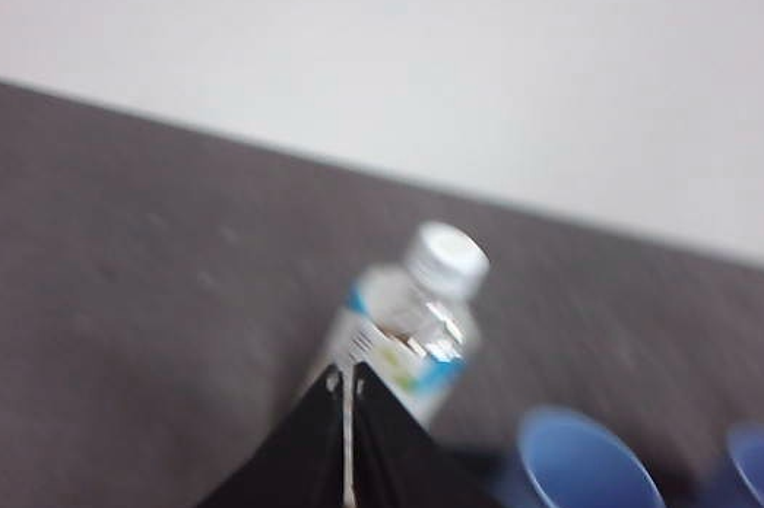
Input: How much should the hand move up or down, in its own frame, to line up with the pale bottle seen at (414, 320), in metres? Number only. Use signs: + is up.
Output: -0.078
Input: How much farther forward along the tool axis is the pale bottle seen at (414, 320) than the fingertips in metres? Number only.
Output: 0.168
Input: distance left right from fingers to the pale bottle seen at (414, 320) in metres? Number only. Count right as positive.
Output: 0.029
